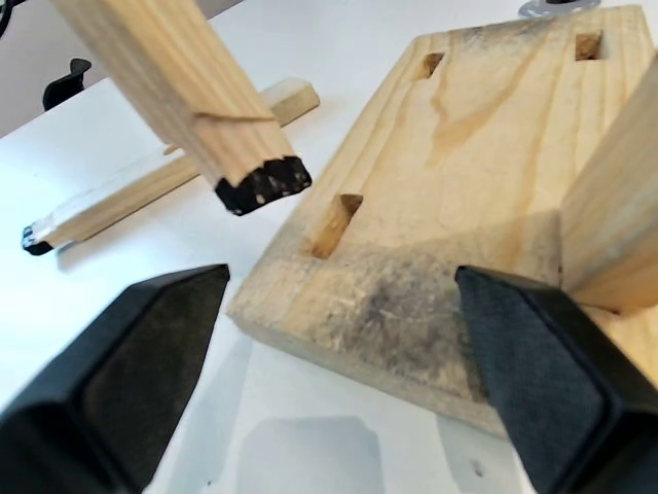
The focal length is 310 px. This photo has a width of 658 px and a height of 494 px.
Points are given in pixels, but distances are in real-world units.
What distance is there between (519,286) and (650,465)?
36 mm

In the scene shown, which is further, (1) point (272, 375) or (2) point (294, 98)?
(2) point (294, 98)

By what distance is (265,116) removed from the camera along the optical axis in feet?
0.307

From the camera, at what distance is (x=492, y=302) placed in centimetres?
7.6

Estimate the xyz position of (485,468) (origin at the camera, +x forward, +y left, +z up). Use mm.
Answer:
(87, -42, -57)

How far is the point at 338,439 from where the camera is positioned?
99 millimetres

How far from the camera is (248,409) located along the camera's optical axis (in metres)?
0.114

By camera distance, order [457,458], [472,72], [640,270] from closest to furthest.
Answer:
[640,270] → [457,458] → [472,72]

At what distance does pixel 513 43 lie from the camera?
0.574 feet

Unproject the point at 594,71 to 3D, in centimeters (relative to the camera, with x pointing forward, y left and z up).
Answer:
(14.3, -12.1, 8.9)

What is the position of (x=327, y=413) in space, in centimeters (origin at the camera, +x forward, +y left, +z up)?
(10.5, 0.2, -5.1)

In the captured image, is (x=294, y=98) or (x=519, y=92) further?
(x=294, y=98)

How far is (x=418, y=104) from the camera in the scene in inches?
6.48

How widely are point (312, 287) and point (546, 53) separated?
176mm

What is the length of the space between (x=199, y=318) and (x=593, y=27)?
0.244m

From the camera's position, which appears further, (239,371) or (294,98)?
(294,98)

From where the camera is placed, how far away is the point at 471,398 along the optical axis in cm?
8.1

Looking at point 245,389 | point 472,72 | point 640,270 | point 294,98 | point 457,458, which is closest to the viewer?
point 640,270

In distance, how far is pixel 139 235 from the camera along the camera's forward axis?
0.693ft

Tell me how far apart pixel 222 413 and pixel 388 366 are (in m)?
0.068

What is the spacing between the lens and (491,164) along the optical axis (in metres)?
0.125

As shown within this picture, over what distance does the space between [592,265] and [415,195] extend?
0.065 metres

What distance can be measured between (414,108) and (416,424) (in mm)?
148
